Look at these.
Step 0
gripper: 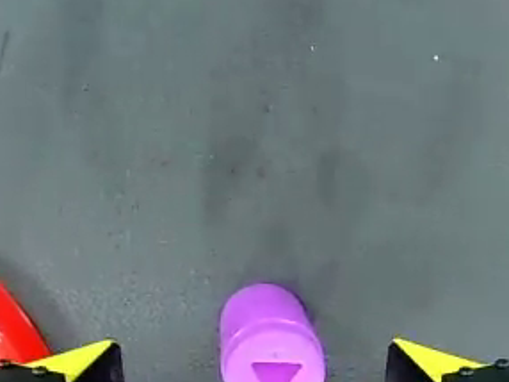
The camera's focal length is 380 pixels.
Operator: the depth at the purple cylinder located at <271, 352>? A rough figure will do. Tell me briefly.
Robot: Roughly 4 inches from the viewpoint.
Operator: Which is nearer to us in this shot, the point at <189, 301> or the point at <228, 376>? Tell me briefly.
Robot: The point at <228, 376>, it seems.
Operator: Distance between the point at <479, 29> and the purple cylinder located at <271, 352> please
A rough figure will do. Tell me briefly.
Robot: ~7 inches
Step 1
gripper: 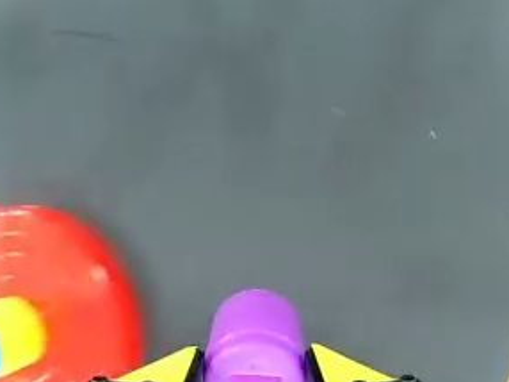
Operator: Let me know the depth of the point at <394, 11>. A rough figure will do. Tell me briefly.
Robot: Somewhere near 10 inches.
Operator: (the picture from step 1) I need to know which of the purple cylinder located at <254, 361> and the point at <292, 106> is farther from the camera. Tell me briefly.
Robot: The point at <292, 106> sits farther back.
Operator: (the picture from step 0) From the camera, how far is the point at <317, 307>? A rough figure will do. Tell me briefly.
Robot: About 6 inches from the camera.
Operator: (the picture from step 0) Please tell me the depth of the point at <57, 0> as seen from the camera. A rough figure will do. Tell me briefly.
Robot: Estimated at 6 inches.
